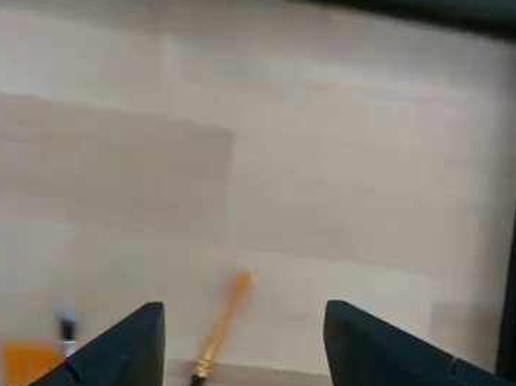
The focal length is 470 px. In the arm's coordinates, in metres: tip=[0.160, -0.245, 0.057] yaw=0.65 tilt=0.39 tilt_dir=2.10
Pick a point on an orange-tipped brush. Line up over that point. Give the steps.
Orange-tipped brush: pixel (212, 340)
Spot straight below the gripper: (229, 298)
Gap right in the image ≈ -0.006 m
Gap up in the image ≈ -0.016 m
Image right, in the arm's axes = (cos(yaw), sin(yaw)) = (cos(0.65), sin(0.65)) = (0.796, 0.605)
Image up, in the arm's axes = (-sin(yaw), cos(yaw)) = (-0.605, 0.796)
Move = gap right * image right + gap up * image up = -0.006 * (0.796, 0.605) + (-0.016) * (-0.605, 0.796) = (0.005, -0.016) m
Target = tip + move = (0.160, -0.245) + (0.005, -0.016) = (0.165, -0.261) m
Length of the move = sqrt(0.005^2 + (-0.016)^2) = 0.017 m
Lined up already (within 0.02 m)? 0.017 < 0.02, so yes
